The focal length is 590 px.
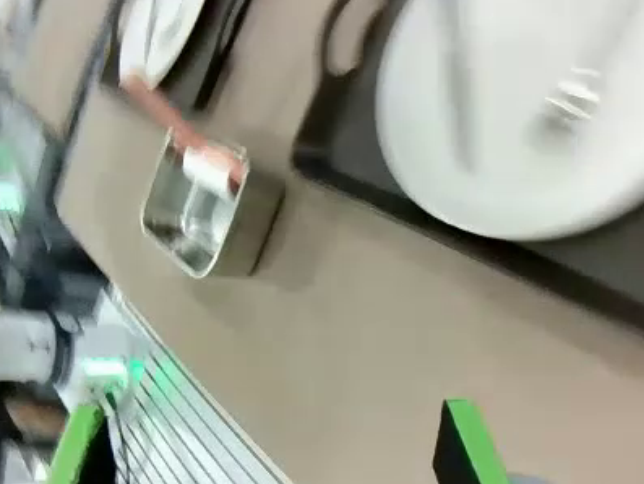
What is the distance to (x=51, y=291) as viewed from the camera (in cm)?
205.7

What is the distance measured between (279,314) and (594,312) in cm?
29.7

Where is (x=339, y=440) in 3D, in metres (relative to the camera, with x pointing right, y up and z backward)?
(0.016, -0.160, -0.456)

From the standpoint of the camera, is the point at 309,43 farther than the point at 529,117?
Yes

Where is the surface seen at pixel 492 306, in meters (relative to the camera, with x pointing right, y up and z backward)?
(0.116, -0.043, -0.386)

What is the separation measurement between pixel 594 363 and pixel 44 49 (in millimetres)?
2771

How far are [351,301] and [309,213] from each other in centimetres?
10.2

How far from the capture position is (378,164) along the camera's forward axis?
0.48 metres

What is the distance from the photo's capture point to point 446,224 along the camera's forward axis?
0.42 metres

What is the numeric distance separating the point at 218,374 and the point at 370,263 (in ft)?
0.73

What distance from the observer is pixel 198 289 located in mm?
647

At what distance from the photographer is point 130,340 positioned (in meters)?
1.03

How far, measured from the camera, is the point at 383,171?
47.8 cm

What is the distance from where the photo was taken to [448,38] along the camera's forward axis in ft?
1.43

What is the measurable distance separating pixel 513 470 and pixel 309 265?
25.8 cm

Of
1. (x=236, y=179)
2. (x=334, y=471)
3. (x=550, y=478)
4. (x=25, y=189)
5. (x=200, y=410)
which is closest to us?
(x=550, y=478)

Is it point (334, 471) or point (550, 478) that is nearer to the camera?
point (550, 478)

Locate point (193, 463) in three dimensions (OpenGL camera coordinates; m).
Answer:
(-0.193, -0.338, -0.838)

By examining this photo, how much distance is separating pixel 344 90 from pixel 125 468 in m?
0.81

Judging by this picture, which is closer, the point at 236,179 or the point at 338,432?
the point at 338,432

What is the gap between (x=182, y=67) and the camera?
793 millimetres

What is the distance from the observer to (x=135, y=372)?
1.00m

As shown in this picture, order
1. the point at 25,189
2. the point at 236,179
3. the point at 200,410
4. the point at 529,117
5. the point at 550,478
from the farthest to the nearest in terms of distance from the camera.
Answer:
1. the point at 25,189
2. the point at 200,410
3. the point at 236,179
4. the point at 529,117
5. the point at 550,478
